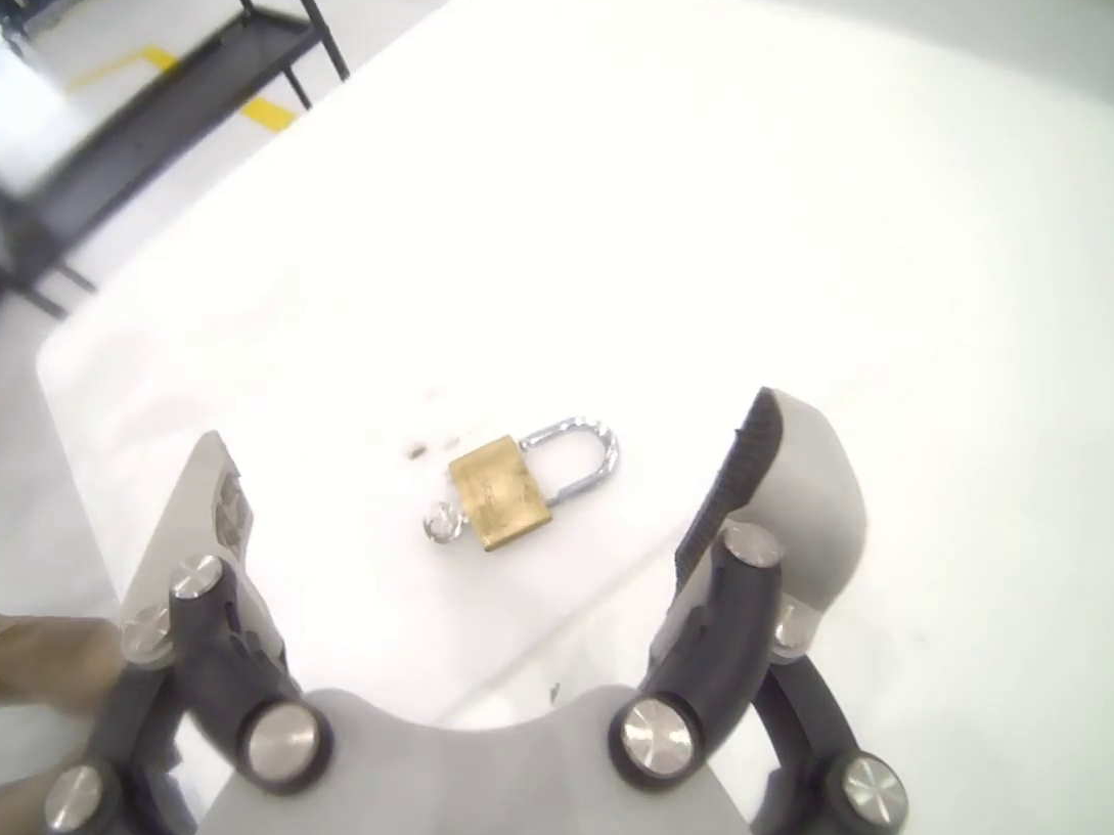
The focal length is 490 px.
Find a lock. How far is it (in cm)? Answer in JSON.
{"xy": [502, 501], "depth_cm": 22.4}
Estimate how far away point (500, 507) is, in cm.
22.3
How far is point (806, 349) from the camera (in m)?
0.228
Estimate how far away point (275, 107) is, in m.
1.640
